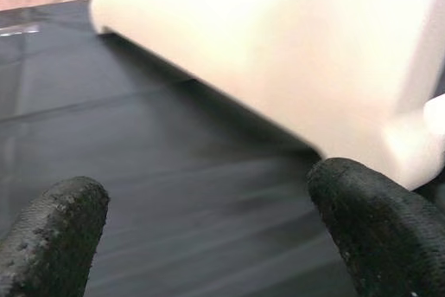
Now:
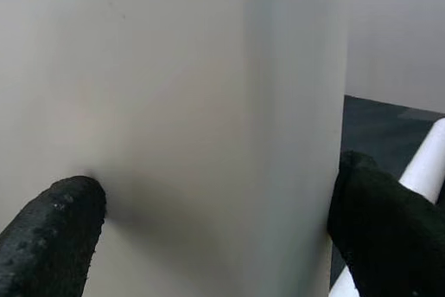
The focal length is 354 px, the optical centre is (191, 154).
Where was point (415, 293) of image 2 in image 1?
on the gripper
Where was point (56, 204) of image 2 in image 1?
on the gripper
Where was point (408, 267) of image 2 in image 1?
on the gripper
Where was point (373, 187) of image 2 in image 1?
on the gripper
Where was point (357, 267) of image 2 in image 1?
on the gripper
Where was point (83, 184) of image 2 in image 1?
on the gripper
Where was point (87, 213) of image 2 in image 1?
on the gripper
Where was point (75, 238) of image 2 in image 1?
on the gripper
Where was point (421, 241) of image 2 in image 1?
on the gripper
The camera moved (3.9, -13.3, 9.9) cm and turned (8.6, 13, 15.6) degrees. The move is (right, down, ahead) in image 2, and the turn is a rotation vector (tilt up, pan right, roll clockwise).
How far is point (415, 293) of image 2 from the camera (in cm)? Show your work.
Same point in image 1: it moves with the camera, so can't triangulate
Estimated depth: about 6.4 cm
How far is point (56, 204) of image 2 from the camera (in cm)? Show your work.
Same point in image 1: it moves with the camera, so can't triangulate
Estimated depth: about 7.4 cm
